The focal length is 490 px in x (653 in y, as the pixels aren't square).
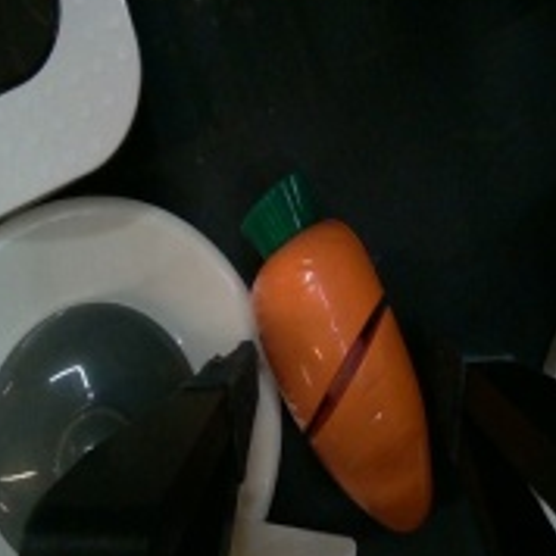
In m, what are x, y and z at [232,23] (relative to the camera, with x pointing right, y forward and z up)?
(-0.013, 0.143, 0.054)

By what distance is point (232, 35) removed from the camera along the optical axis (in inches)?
5.62

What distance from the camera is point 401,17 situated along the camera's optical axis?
0.144 metres

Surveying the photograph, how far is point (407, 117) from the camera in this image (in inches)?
5.65

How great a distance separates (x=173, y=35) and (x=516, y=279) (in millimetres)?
115

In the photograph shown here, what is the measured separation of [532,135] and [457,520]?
0.092 m

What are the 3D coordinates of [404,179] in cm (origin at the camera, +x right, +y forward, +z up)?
(3.8, 14.3, 2.2)

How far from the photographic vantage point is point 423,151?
0.471 feet

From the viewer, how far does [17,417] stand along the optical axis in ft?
0.412

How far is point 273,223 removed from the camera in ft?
0.419

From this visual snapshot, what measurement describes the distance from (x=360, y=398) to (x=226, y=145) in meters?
0.066

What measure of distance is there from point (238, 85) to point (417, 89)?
0.052m

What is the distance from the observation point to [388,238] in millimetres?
143

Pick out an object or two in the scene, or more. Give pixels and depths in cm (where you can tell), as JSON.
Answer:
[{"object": "round glass lid", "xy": [60, 404]}, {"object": "orange carrot", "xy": [342, 379], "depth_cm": 11.7}]

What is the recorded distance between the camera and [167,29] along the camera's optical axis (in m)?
0.143
